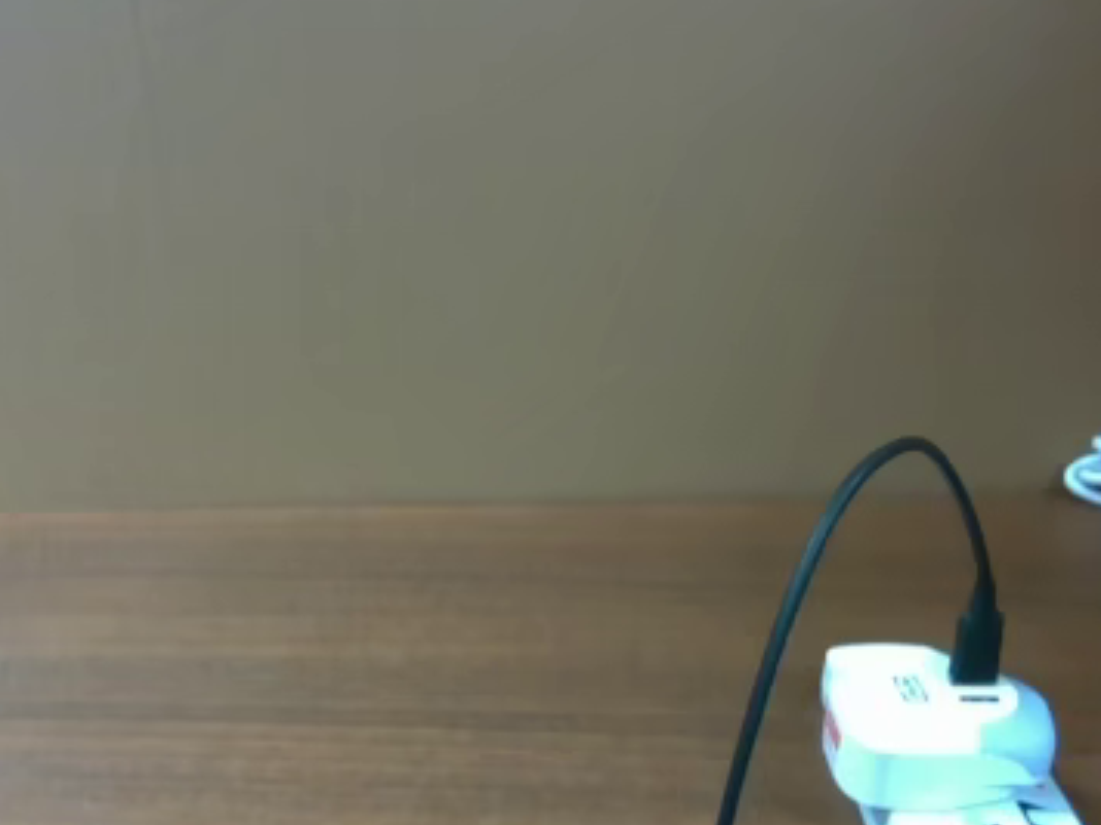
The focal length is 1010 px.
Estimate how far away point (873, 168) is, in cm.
54.5
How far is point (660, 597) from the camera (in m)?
0.52
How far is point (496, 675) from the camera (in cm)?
45.9
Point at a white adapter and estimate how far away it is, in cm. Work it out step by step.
Pixel: (935, 743)
Edge pixels: (938, 653), (938, 808)
Apparent size = 808 − 653 = 155 px
Real size ≈ 5.3 cm
Distance = focal length × real size / apparent size = 1010 × 5.3 / 155 = 34.5 cm
